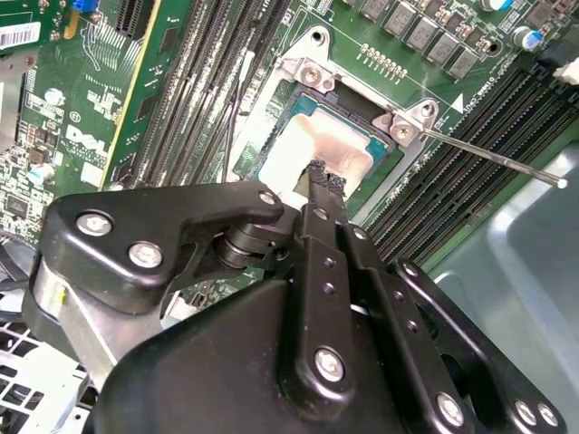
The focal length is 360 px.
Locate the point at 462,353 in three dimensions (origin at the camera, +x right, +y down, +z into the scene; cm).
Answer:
(4.8, 3.8, 9.9)

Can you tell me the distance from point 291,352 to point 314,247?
0.119 ft

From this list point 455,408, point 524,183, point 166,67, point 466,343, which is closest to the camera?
point 455,408

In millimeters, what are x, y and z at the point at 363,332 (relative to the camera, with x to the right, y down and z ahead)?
(18, 28, 85)

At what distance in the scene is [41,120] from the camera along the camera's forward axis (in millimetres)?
173

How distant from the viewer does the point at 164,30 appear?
0.126 m

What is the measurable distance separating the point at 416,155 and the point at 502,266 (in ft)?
0.212

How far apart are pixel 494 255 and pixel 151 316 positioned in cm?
16.0

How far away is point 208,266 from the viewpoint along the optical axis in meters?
0.106

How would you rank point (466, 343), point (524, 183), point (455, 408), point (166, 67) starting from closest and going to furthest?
point (455, 408) → point (466, 343) → point (166, 67) → point (524, 183)

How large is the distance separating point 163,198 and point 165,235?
14 mm

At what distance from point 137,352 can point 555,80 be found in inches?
6.35

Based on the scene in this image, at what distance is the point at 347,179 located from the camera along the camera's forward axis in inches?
6.60

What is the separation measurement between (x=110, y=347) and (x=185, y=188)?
0.046 m

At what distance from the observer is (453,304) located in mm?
111

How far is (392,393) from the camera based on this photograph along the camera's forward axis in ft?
0.237

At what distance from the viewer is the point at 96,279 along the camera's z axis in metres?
0.066

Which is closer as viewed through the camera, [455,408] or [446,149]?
[455,408]

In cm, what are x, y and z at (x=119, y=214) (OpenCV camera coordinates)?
(-3.6, -0.1, 7.5)

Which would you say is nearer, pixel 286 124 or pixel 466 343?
pixel 466 343

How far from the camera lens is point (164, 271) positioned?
0.069 meters

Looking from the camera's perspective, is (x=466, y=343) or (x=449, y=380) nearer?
(x=449, y=380)

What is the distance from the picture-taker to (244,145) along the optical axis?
169 mm
